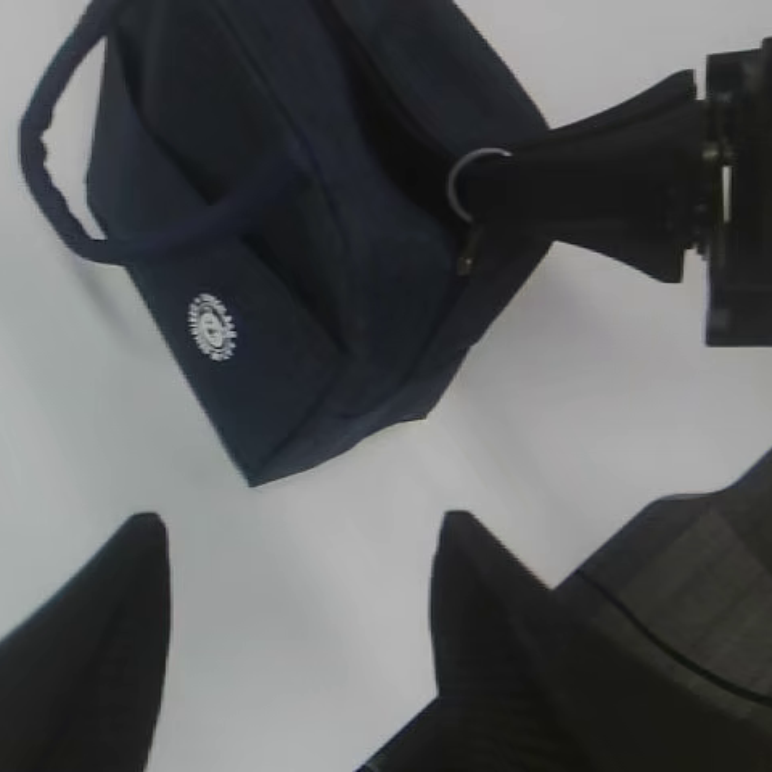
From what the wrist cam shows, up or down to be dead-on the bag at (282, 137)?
Up.
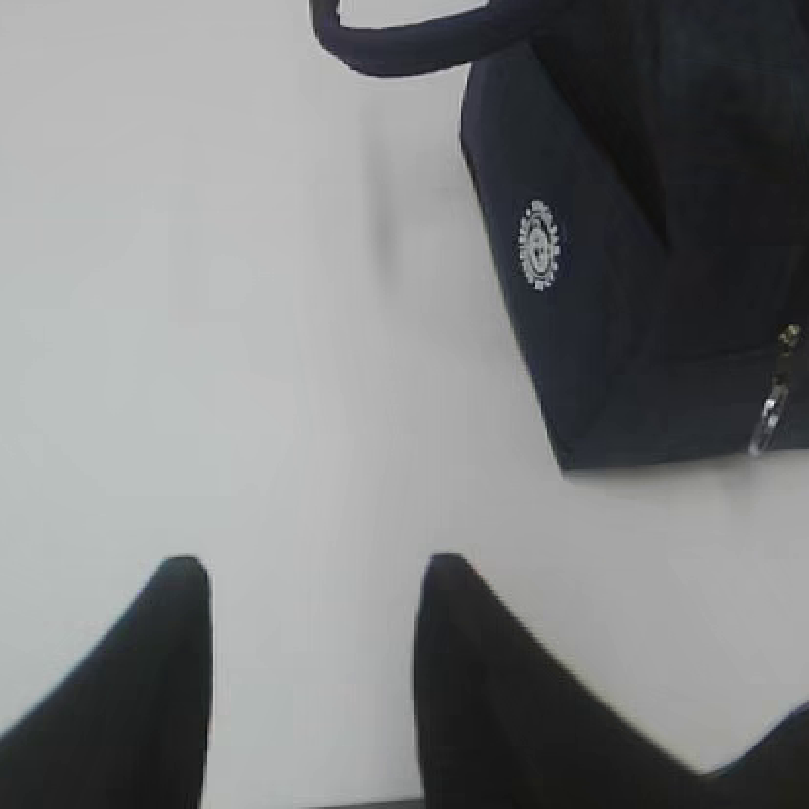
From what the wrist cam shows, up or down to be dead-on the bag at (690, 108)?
Up.
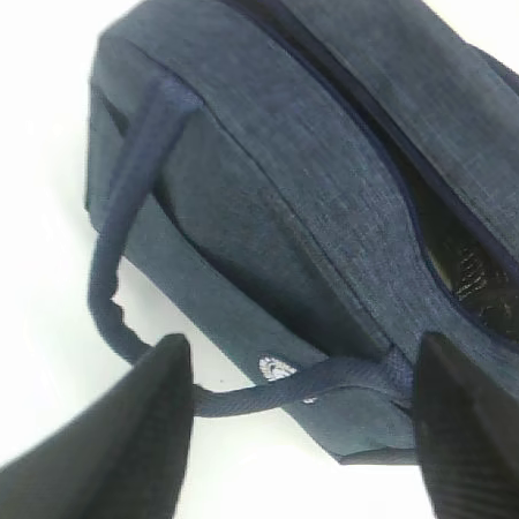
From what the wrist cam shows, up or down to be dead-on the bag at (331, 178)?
Up.
